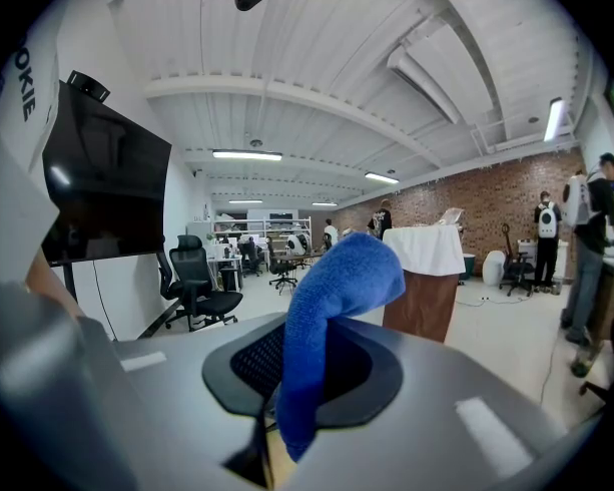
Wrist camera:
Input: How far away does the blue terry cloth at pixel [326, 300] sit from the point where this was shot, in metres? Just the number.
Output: 0.081
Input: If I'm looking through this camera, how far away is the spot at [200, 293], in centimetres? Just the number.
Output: 144.7
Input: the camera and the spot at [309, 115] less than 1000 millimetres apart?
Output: No
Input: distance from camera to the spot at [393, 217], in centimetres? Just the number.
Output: 421.1
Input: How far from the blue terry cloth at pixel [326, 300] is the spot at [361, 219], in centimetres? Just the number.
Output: 560.3
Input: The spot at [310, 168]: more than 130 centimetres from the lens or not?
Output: Yes
